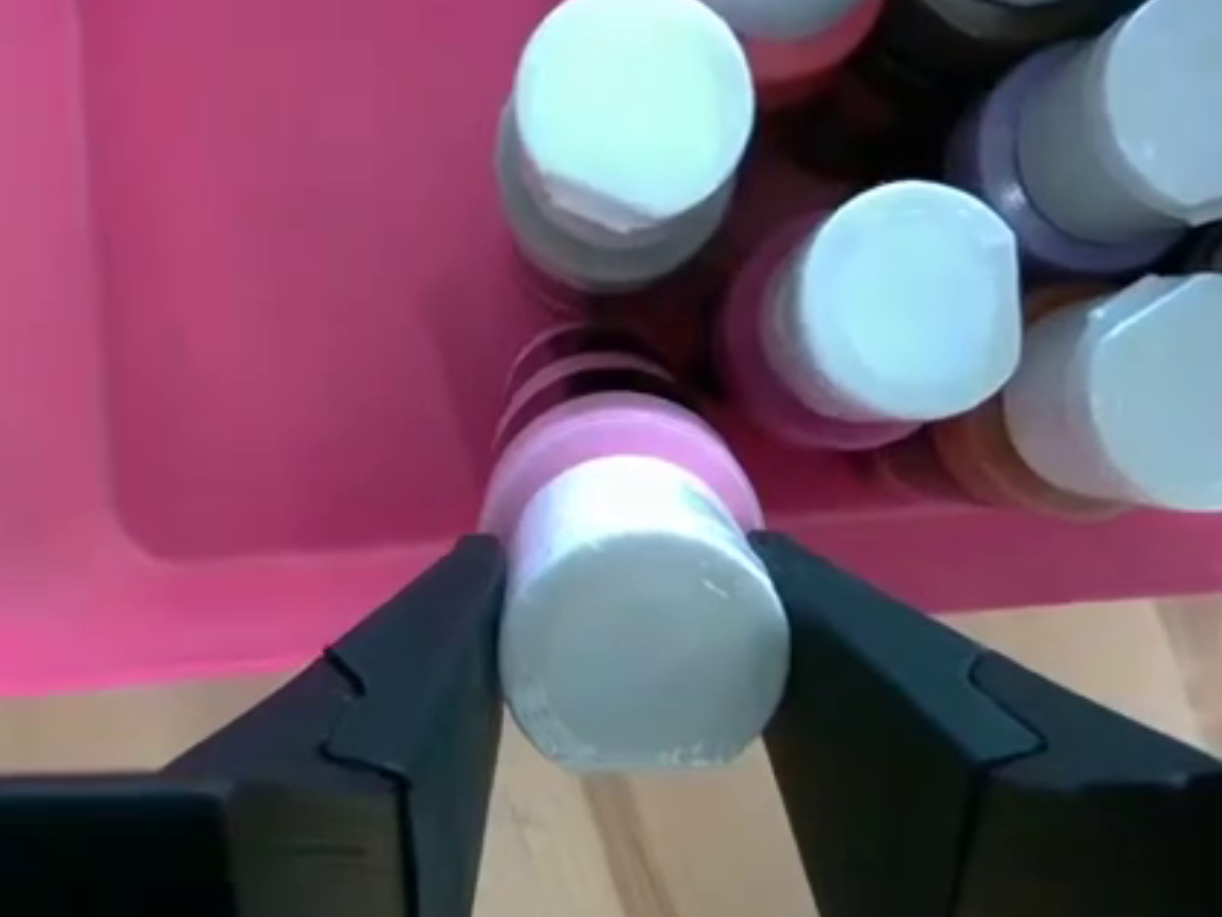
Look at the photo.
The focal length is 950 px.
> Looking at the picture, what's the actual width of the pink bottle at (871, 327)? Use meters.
Looks like 0.025 m.
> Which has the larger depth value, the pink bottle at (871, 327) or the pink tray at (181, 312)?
Looks like the pink tray.
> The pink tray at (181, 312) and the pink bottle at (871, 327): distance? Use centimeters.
Best guess: 15.2 cm.
